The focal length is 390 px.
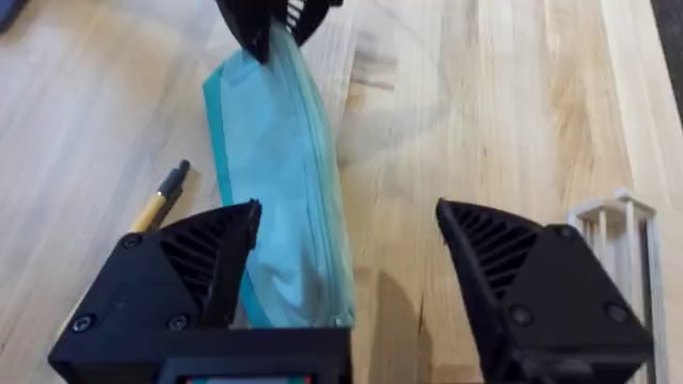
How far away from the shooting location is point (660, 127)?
0.473 metres

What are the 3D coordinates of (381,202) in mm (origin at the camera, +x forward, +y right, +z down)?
(344, 31, 14)

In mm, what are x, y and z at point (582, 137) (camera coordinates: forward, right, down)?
(434, 263, -55)

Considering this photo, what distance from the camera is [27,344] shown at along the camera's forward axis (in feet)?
0.819

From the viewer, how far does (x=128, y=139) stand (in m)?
0.317

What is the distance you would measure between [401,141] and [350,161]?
5.8cm

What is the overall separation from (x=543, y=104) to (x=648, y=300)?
0.225 m

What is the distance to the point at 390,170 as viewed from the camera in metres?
0.359

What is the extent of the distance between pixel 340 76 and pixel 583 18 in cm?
37.2

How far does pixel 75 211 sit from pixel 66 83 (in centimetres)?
11.6

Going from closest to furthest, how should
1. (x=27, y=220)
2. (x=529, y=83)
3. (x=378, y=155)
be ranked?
(x=27, y=220), (x=378, y=155), (x=529, y=83)

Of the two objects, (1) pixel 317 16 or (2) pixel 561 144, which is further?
(2) pixel 561 144

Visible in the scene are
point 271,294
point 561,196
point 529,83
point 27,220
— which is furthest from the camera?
point 529,83

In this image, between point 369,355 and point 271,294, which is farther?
point 369,355

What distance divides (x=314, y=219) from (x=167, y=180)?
14.2cm

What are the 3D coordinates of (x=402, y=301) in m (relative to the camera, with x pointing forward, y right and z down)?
(0.314, 0.046, 0.092)

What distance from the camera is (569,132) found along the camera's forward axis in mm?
432

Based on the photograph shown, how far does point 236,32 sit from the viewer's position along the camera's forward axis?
268 mm

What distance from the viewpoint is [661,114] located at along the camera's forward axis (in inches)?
18.99

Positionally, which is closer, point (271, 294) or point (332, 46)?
point (271, 294)

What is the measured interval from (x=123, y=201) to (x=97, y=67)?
0.128 meters

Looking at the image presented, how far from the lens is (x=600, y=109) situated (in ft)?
1.506

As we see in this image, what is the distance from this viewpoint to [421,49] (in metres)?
0.429
